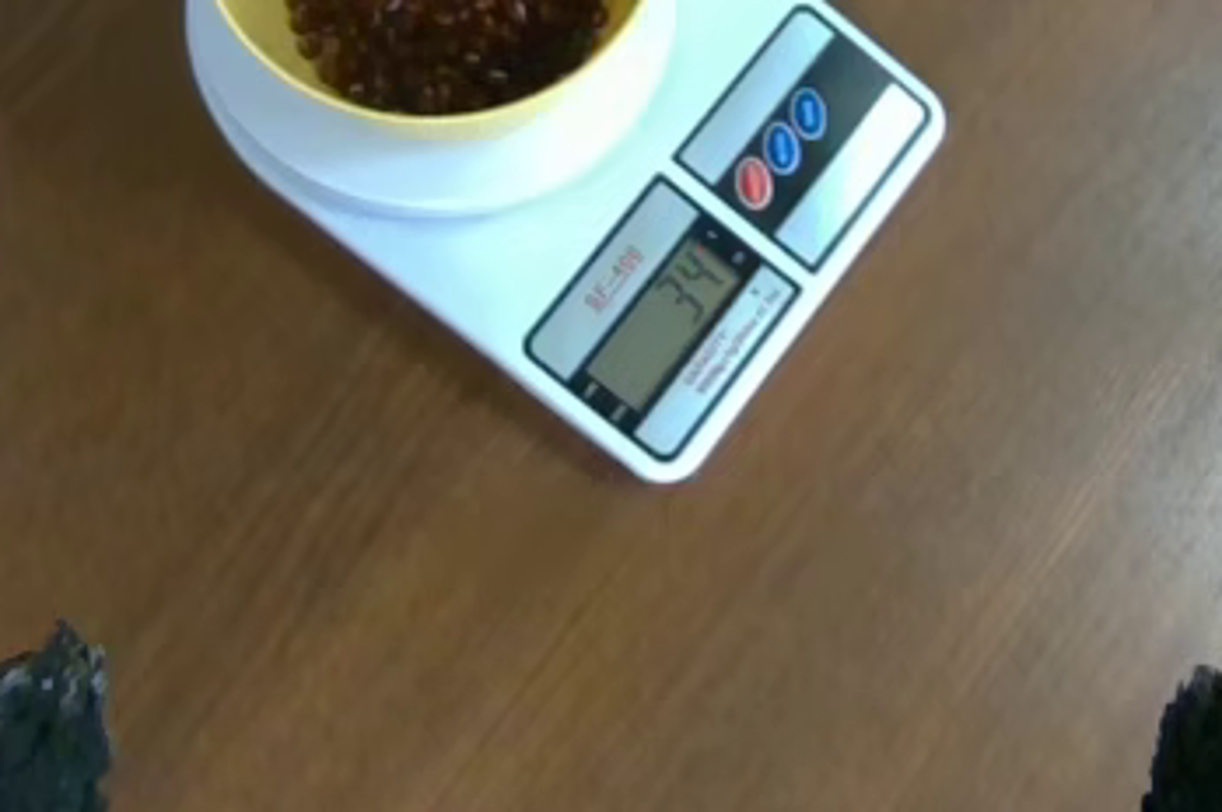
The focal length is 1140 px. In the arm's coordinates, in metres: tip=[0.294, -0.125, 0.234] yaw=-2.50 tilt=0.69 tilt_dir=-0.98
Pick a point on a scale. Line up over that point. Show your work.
Scale: at (621, 246)
Spot straight below the gripper: (608, 634)
Offset right in the image ≈ 0.002 m
Offset up in the image ≈ 0.111 m
Image right, in the arm's axes = (cos(yaw), sin(yaw)) = (cos(-2.50), sin(-2.50)) = (-0.801, -0.598)
Image up, in the arm's axes = (-sin(yaw), cos(yaw)) = (0.598, -0.801)
Move = offset right × image right + offset up × image up = 0.002 × (-0.801, -0.598) + 0.111 × (0.598, -0.801) = (0.065, -0.090) m
Target = tip + move = (0.294, -0.125) + (0.065, -0.090) = (0.359, -0.215) m
Distance to move = √(0.065² + (-0.090)²) = 0.111 m
Lined up to begin with (within 0.02 m)? 0.111 ≥ 0.02, so no
